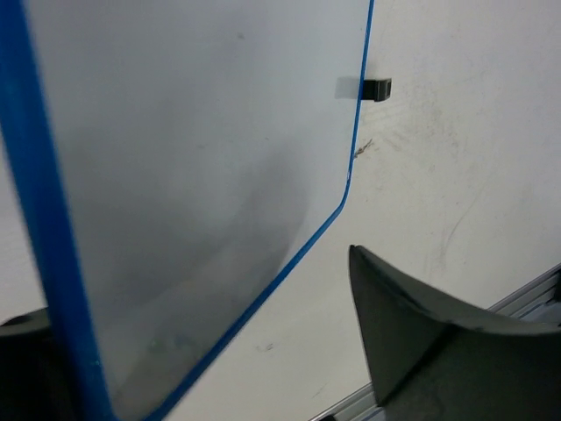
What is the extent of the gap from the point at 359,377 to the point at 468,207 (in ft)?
1.012

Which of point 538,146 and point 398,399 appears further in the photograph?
point 538,146

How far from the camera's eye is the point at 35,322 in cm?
7.0

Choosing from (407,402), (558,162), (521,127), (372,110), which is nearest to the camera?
(407,402)

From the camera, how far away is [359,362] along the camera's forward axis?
4.34 inches

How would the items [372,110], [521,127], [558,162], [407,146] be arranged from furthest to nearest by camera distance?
[558,162]
[521,127]
[407,146]
[372,110]

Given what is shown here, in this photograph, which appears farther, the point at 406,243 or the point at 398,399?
the point at 406,243

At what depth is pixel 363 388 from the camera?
107 millimetres

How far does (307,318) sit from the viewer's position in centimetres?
31.9

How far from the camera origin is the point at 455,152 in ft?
1.045

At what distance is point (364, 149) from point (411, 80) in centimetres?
6.4

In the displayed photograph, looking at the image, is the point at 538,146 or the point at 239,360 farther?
the point at 538,146

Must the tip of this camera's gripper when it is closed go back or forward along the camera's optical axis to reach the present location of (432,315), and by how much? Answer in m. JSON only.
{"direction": "back", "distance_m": 0.074}

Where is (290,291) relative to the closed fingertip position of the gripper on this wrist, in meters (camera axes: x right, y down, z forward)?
(0.015, 0.049, 0.148)

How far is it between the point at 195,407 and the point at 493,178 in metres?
0.368

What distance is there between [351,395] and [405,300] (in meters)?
0.369

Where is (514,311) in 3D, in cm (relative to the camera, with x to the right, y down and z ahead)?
(34.5, 14.3, 50.0)

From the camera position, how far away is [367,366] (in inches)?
3.98

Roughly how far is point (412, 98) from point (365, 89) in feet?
0.180

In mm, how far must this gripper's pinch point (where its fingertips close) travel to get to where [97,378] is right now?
87

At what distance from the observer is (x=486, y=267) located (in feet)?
1.379

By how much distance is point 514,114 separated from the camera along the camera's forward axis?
0.333 m

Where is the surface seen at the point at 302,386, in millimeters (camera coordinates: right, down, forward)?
(25, 178, 356)

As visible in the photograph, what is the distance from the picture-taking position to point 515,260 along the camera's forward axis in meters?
0.445

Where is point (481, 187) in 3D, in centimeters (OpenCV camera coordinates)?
(21.1, -2.8, 35.5)

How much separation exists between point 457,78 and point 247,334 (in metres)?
0.279

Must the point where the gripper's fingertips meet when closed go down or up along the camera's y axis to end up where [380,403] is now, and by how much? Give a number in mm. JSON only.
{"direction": "down", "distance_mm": 31}
